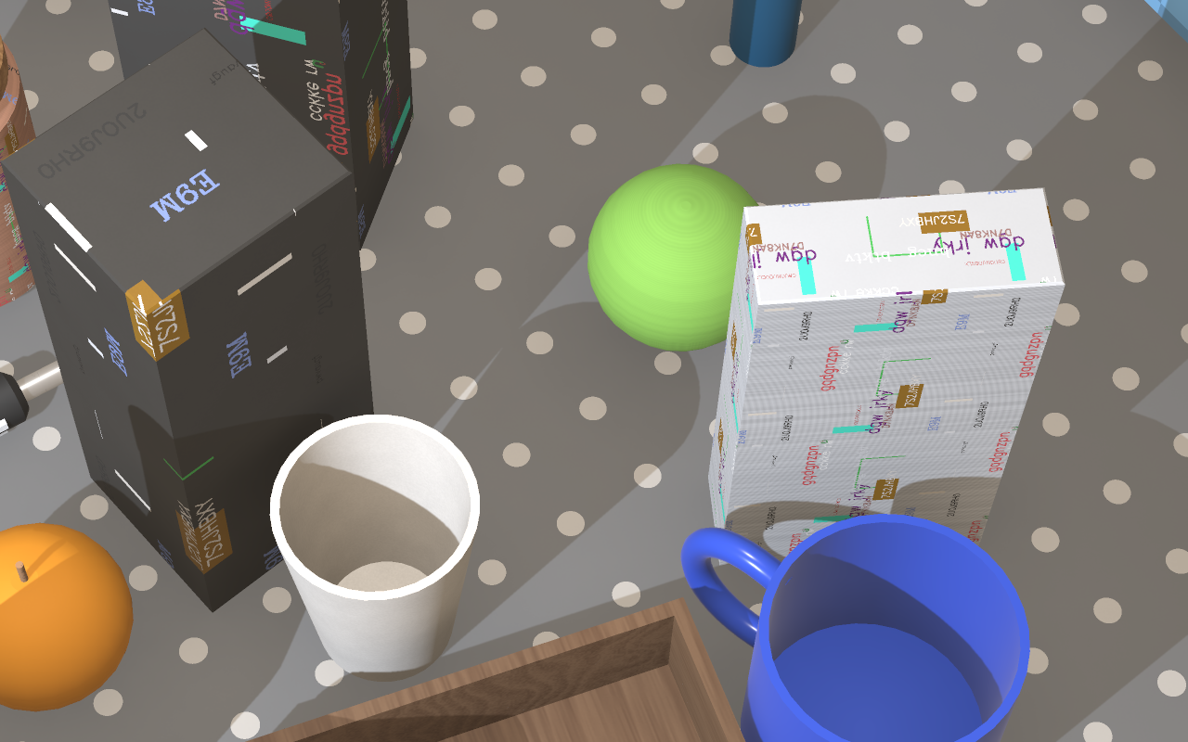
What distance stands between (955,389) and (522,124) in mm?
254

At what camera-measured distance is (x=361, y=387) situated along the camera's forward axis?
0.885 meters

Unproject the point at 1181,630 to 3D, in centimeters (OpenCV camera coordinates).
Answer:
(20.2, 8.9, 93.2)

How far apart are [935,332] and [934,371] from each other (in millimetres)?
24

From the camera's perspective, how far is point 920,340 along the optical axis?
0.818 meters

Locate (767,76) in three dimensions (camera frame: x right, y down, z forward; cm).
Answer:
(6.7, -11.4, 104.7)

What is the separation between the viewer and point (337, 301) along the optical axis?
83.2 cm

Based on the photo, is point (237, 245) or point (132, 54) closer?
point (237, 245)

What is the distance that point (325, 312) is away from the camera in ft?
2.726

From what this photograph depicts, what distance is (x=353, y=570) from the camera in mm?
931

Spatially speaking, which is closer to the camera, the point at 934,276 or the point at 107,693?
the point at 934,276

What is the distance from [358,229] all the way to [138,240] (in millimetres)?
224

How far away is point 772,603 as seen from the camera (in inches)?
33.47

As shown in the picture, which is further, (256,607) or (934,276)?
(256,607)

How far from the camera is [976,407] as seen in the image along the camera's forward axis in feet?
2.813

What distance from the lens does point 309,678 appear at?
3.000 feet

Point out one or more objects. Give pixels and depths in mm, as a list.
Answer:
- box (196, 300): 771 mm

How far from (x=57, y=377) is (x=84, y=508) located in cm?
4.9
